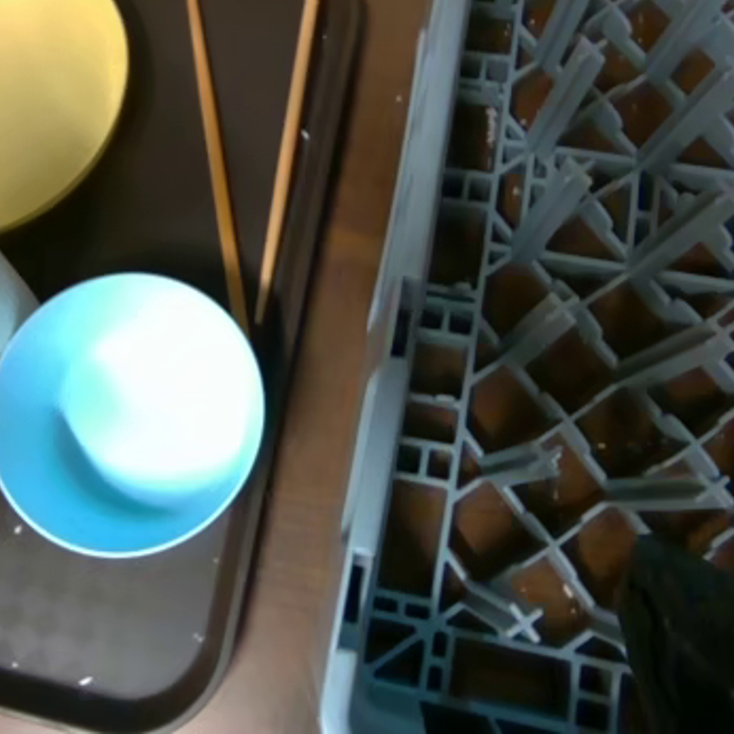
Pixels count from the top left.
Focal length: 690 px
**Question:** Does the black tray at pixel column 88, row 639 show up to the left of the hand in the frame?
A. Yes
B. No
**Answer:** A.

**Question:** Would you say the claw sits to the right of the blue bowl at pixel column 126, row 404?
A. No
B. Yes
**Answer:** B.

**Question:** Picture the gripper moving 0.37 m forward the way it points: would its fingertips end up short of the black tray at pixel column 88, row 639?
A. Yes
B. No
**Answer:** B.

